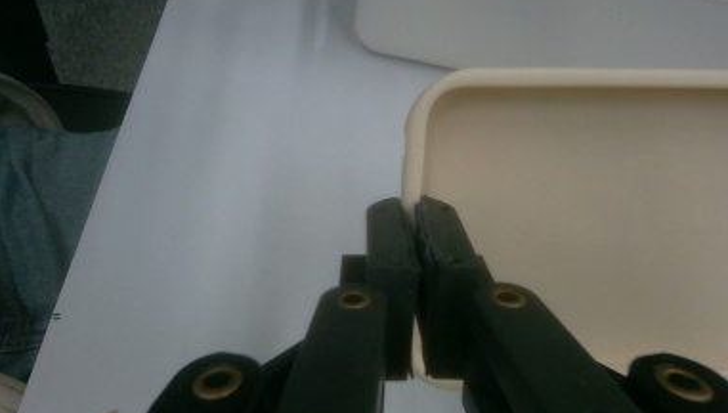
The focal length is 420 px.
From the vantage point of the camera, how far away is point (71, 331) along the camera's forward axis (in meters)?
0.173

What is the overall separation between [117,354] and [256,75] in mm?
161

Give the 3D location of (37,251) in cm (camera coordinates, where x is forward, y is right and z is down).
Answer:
(25.6, -20.0, 2.7)

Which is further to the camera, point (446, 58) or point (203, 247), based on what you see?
point (446, 58)

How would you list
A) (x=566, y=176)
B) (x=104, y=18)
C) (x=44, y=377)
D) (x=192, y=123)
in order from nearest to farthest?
1. (x=566, y=176)
2. (x=44, y=377)
3. (x=192, y=123)
4. (x=104, y=18)

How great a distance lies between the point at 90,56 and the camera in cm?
110.6

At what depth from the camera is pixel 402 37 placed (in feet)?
0.838

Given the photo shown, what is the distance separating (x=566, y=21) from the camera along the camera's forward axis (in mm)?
234

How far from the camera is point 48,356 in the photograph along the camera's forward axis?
0.168m

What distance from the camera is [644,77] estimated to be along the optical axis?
0.310 feet

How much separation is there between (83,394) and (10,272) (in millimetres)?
136

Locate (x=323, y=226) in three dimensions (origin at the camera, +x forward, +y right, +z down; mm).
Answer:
(214, -20, 10)

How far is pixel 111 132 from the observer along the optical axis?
0.329 meters

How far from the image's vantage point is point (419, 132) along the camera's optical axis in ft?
0.335

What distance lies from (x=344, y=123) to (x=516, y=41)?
0.381 feet

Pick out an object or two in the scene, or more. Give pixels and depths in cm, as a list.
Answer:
- case (614, 224): 10.2 cm

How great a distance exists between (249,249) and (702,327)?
17.4 centimetres

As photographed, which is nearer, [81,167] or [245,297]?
[245,297]
